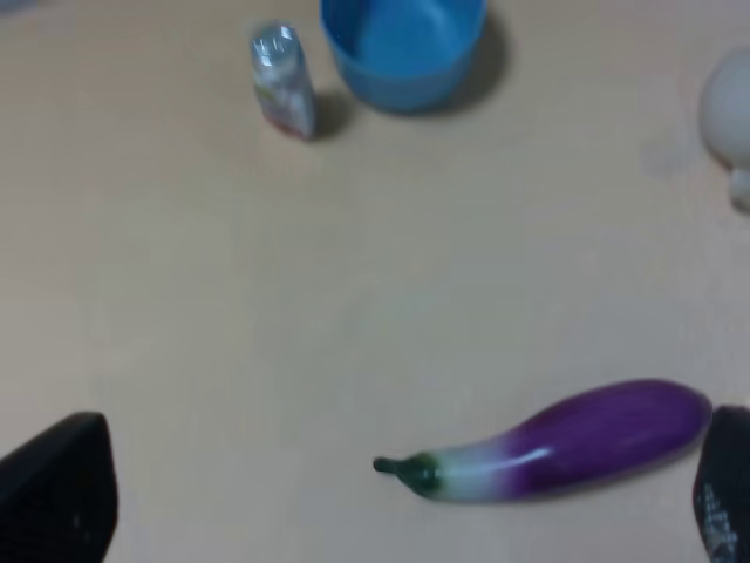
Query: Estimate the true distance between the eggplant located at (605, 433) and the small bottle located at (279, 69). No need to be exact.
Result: Roughly 0.30m
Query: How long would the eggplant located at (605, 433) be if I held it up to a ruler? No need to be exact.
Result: Roughly 0.18m
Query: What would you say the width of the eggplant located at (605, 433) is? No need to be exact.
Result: Roughly 0.04m
